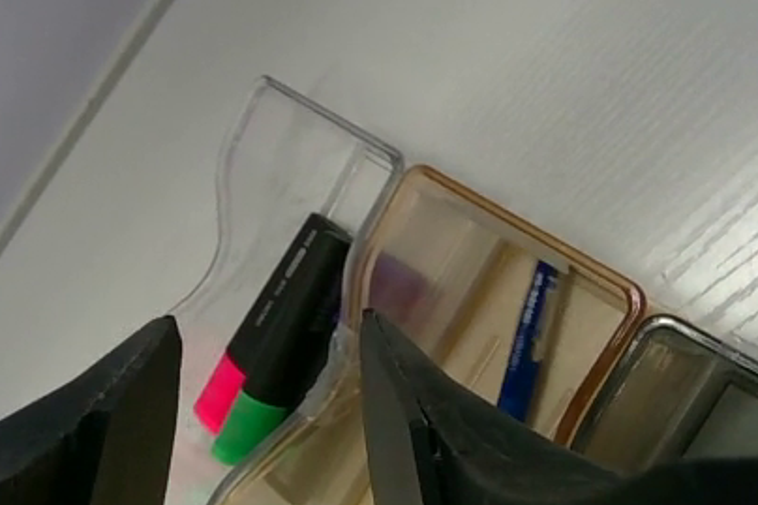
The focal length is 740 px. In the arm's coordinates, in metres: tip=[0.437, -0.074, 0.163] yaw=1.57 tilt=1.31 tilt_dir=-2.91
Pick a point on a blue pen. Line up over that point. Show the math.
Blue pen: pixel (526, 355)
Spot straight below the gripper: (552, 397)
Offset right in the picture ≈ -0.005 m
Offset up in the picture ≈ 0.014 m
Picture right, in the arm's axes = (cos(yaw), sin(yaw)) = (cos(1.57), sin(1.57)) = (0.001, 1.000)
Picture up, in the arm's axes = (-sin(yaw), cos(yaw)) = (-1.000, 0.001)
Move = offset right × picture right + offset up × picture up = -0.005 × (0.001, 1.000) + 0.014 × (-1.000, 0.001) = (-0.014, -0.005) m
Target = tip + move = (0.437, -0.074) + (-0.014, -0.005) = (0.423, -0.079) m
Length of the move = √((-0.014)² + (-0.005)²) = 0.015 m
Lined up before moving (within 0.02 m)? 0.015 < 0.02, so yes
